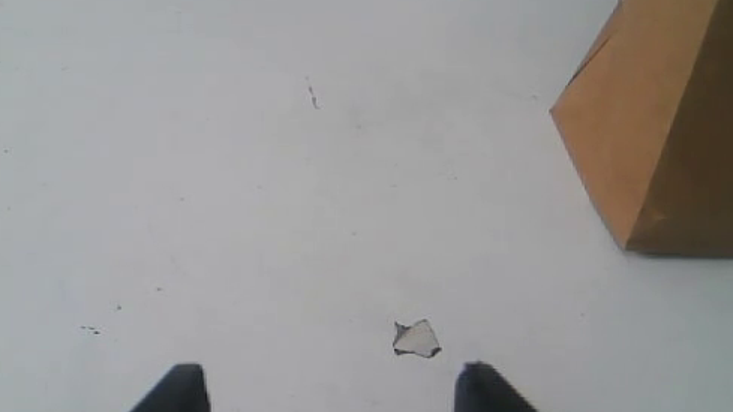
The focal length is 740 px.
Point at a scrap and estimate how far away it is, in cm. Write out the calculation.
Pixel: (415, 336)
Edge pixels: (394, 338), (436, 338)
Span in pixels = 436 - 394 = 42 px
True span ≈ 1.9 cm
Depth = focal length * true span / span in pixels = 740 * 1.9 / 42 = 33.5 cm
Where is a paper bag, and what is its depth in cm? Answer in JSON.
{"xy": [694, 90], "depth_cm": 34.4}
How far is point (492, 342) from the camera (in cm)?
34.2
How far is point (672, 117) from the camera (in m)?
0.35
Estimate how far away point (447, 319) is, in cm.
35.3
